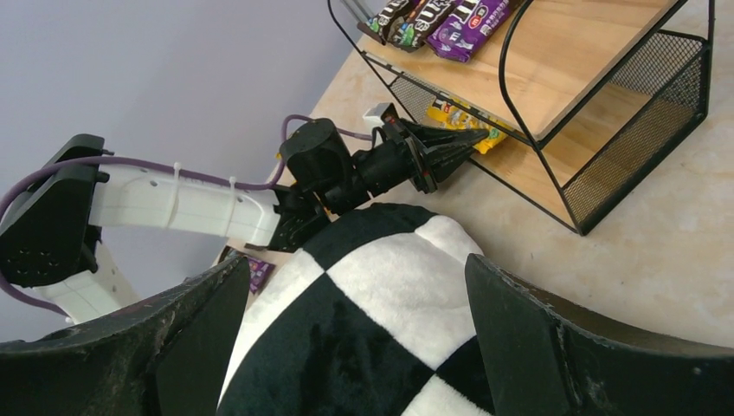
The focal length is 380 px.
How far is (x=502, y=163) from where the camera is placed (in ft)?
1.47

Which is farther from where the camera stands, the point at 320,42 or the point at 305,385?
the point at 320,42

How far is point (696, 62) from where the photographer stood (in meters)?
0.29

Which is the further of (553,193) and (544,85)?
(553,193)

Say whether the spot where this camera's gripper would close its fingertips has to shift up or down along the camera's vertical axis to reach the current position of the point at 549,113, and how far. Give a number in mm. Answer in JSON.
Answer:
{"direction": "up", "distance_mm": 89}

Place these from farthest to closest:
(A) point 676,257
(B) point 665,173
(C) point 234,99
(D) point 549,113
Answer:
(C) point 234,99
(B) point 665,173
(A) point 676,257
(D) point 549,113

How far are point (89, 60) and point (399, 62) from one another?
55.3 centimetres

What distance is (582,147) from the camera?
39.4cm

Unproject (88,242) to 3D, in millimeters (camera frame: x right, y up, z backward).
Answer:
(-273, -31, -363)

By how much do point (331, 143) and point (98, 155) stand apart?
0.731 ft

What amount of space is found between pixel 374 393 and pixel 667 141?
0.34m

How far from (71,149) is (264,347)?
25.4 centimetres

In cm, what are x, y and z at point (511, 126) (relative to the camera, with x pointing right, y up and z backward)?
(10.9, 6.4, -28.3)

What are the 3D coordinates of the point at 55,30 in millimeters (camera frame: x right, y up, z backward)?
(-492, 283, -584)

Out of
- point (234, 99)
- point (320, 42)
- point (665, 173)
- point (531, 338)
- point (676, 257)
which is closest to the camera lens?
point (531, 338)

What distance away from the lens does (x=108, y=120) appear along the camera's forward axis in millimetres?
660

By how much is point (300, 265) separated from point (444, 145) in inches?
8.36

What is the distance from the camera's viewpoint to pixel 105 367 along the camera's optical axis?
0.211 ft

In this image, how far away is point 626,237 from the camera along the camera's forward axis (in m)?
0.35

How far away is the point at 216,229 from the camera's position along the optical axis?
0.40 metres

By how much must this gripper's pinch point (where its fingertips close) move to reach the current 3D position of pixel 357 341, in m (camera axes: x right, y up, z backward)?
(-0.003, -0.074, -0.122)

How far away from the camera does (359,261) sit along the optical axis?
34.0cm

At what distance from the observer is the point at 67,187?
304 mm

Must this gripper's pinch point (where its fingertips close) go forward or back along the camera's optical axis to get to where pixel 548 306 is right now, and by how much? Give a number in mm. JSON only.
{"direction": "back", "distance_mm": 57}

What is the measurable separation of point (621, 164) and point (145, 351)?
385 mm

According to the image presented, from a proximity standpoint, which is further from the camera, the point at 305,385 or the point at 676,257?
the point at 676,257

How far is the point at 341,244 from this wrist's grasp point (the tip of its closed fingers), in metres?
0.22
